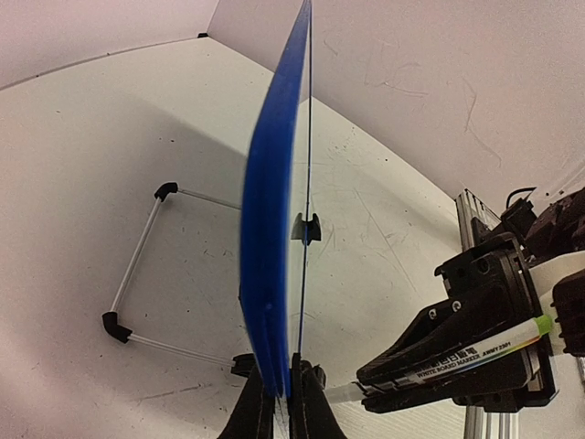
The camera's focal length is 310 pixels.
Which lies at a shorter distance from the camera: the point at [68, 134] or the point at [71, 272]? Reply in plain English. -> The closer one is the point at [71, 272].
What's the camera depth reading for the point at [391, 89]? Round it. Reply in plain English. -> About 60 cm.
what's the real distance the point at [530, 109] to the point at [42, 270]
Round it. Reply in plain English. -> I'd say 82 cm.
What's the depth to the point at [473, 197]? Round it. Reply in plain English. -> Somewhere near 65 cm.
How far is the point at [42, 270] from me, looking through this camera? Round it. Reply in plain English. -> Its depth is about 19 cm.
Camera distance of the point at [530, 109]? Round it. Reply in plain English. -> 49 cm, roughly.
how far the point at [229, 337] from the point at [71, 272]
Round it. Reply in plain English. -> About 14 cm apart.
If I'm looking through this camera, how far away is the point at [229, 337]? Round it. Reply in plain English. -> I'd say 23 cm.
